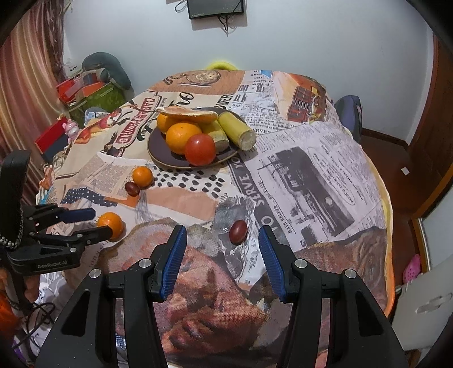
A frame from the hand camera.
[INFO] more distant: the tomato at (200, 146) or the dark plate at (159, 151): The dark plate.
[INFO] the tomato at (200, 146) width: 45 millimetres.
